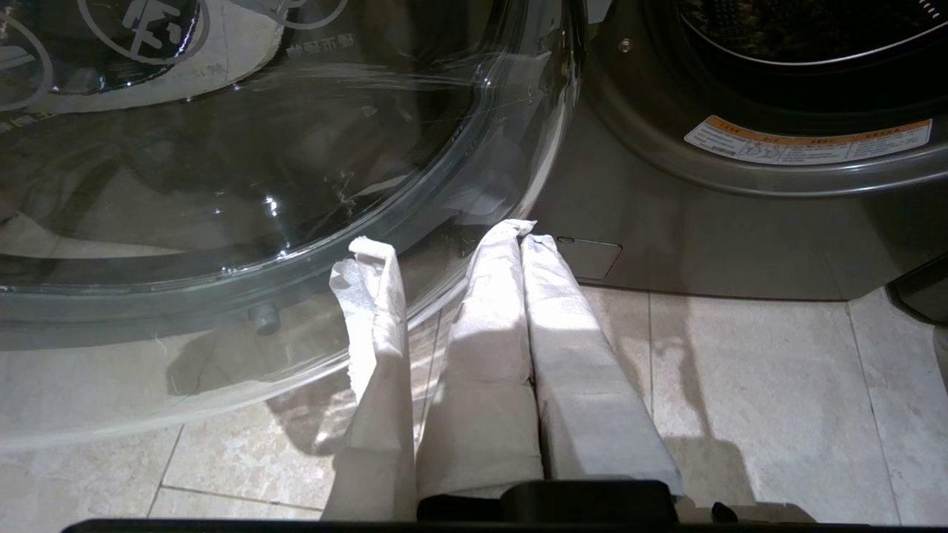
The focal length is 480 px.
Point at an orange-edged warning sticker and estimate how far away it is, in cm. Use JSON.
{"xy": [808, 140], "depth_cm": 50.5}
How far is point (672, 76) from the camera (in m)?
0.45
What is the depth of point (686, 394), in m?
0.72
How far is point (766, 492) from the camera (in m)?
0.66
